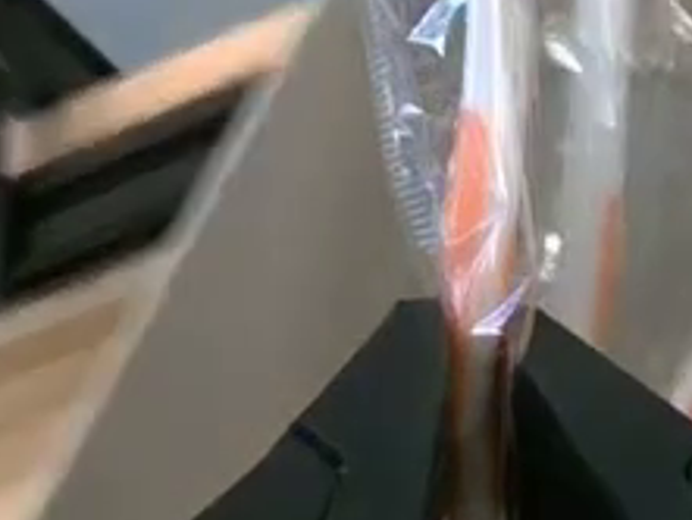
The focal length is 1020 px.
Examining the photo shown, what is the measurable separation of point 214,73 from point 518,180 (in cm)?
12.7

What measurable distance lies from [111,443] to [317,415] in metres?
0.053

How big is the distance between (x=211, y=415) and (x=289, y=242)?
0.023 m

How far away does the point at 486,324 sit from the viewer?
3.85 inches

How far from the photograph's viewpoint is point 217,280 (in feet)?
0.414

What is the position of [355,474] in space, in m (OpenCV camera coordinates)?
(0.001, 0.014, 0.070)

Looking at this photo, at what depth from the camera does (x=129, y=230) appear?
20.5 cm

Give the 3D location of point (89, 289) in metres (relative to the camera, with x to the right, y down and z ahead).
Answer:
(-0.054, 0.006, 0.216)

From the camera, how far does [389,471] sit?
0.070 metres

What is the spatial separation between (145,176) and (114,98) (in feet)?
0.090

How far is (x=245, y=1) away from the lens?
4.207 feet

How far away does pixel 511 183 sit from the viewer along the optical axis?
0.098 meters

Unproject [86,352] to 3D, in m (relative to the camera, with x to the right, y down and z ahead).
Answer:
(-0.054, 0.019, 0.216)

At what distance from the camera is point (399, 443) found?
7.5 centimetres

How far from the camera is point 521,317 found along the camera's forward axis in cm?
9.9

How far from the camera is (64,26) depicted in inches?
9.72
